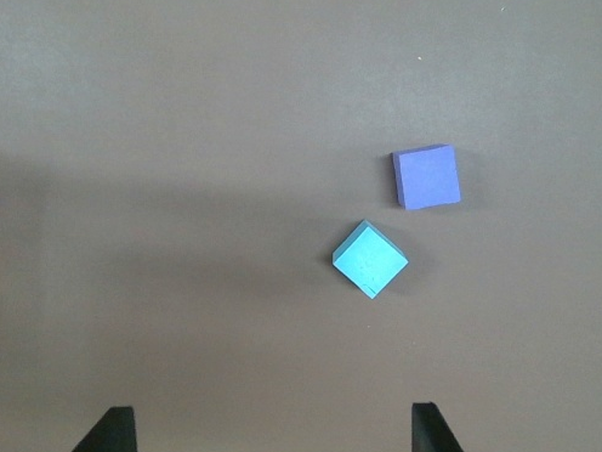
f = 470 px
What depth does the camera see pixel (134, 209) at? Use a full sentence.
Answer: Pixel (134, 209) appears at a camera distance of 59.1 centimetres.
is pixel (325, 346) closer than 31 centimetres to the camera
True or false?
Answer: false
120 centimetres: is pixel (555, 243) farther than that from the camera? True or false?
Answer: false
